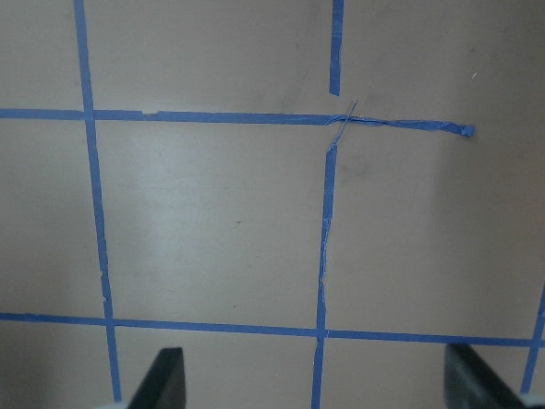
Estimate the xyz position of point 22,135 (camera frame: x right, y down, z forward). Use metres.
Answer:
(-0.257, -0.071, 0.443)

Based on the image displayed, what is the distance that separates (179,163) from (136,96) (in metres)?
0.077

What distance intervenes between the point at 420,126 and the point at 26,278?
0.459 metres

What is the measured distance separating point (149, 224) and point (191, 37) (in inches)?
7.72

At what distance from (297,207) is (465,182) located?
0.167 meters

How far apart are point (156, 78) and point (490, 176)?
1.112 ft

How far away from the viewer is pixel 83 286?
0.488 meters

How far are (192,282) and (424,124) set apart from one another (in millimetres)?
293

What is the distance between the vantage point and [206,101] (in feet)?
1.371

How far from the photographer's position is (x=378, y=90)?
15.82 inches

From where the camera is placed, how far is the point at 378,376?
1.611 ft

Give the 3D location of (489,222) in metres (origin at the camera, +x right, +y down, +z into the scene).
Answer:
(0.219, 0.018, 0.429)

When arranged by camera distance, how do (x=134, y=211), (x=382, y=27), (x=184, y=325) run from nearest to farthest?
(x=382, y=27), (x=134, y=211), (x=184, y=325)

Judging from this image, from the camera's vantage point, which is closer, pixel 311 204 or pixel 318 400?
pixel 311 204

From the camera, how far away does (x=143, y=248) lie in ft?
1.538

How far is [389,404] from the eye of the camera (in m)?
0.501

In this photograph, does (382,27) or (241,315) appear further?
(241,315)

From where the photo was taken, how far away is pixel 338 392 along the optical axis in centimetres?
50.2

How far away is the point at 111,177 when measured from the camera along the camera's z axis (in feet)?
1.472

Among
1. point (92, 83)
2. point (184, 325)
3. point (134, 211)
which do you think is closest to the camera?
point (92, 83)

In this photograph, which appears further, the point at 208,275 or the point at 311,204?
the point at 208,275

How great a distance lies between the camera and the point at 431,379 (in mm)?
487

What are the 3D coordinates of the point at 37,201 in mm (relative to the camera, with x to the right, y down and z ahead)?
(-252, -3, 463)
